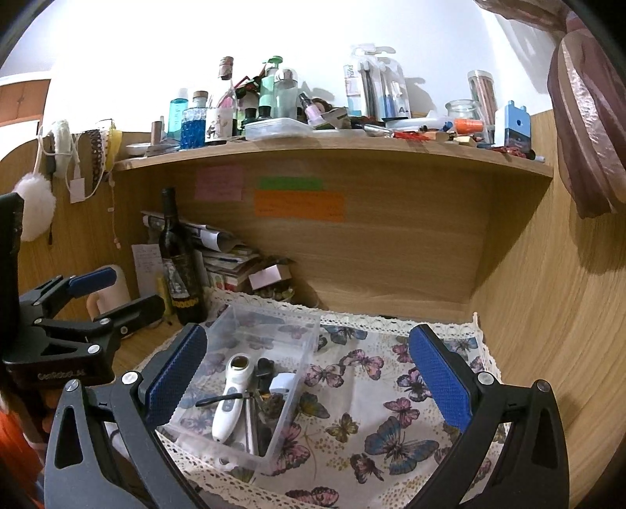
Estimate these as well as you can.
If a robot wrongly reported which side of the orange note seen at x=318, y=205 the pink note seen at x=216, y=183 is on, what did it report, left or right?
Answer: right
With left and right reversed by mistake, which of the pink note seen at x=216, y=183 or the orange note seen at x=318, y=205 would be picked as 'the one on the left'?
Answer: the orange note
